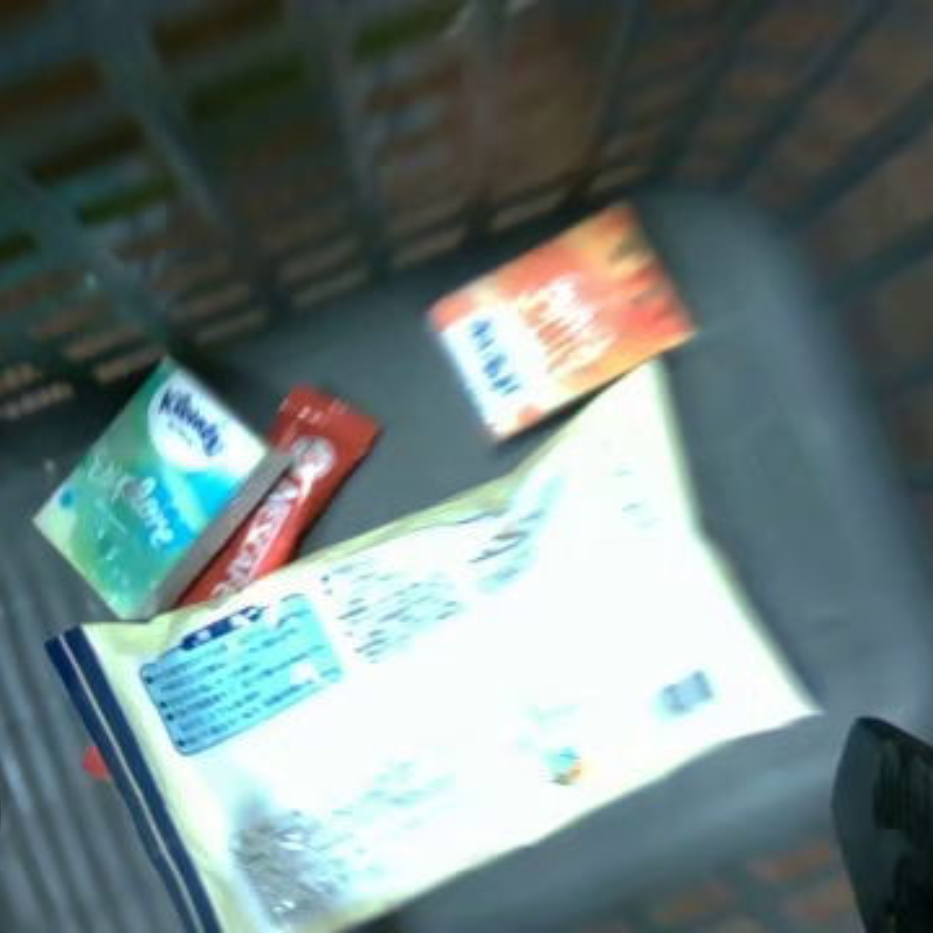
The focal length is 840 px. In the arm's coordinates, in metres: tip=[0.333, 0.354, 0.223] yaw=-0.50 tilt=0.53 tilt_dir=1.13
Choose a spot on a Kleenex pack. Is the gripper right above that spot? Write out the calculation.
Kleenex pack: pixel (174, 475)
Where the gripper would land: (434, 617)
Offset right in the image ≈ -0.085 m
Offset up in the image ≈ 0.045 m
Image right, in the arm's axes = (cos(yaw), sin(yaw)) = (cos(-0.50), sin(-0.50)) = (0.878, -0.479)
Image up, in the arm's axes = (-sin(yaw), cos(yaw)) = (0.479, 0.878)
Move = offset right · image right + offset up · image up = -0.085 · (0.878, -0.479) + 0.045 · (0.479, 0.878) = (-0.053, 0.080) m
Target = tip + move = (0.333, 0.354) + (-0.053, 0.080) = (0.280, 0.434) m
Length of the move = √((-0.053)² + 0.080²) = 0.096 m
Lined up (within 0.02 m)? 0.096 ≥ 0.02, so no
